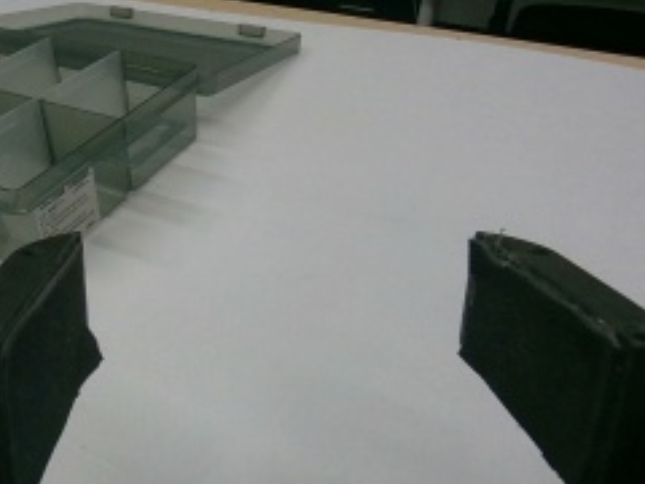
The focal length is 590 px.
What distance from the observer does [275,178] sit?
0.287 metres

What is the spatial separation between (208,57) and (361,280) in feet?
0.741

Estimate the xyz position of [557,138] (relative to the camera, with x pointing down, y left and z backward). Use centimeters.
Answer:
(-5.6, -12.5, -33.9)

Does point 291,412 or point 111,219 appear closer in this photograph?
point 291,412

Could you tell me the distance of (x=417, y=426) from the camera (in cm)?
18.5

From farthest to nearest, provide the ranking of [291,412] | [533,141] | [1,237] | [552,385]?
[533,141] > [1,237] > [291,412] > [552,385]

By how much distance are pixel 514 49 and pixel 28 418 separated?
44.1cm

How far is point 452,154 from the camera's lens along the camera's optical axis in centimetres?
31.8

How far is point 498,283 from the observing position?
98 mm

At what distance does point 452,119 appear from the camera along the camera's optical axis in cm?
34.9

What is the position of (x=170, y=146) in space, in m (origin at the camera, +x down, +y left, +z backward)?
(-0.048, 0.077, -0.287)

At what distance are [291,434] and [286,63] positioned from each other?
29.4cm

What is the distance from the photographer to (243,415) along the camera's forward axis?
0.180m

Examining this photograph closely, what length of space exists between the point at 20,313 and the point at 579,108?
14.46 inches

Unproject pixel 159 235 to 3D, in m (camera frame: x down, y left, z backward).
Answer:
(-0.003, 0.070, -0.245)

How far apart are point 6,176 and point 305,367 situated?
0.509ft

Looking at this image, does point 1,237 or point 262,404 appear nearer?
point 262,404

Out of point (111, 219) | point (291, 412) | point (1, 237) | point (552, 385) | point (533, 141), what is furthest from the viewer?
point (533, 141)

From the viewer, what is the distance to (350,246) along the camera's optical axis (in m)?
0.251

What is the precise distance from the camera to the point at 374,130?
33.4 cm

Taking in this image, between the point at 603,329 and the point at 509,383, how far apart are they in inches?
0.95

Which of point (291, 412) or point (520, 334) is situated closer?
point (520, 334)

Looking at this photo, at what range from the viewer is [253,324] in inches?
8.29
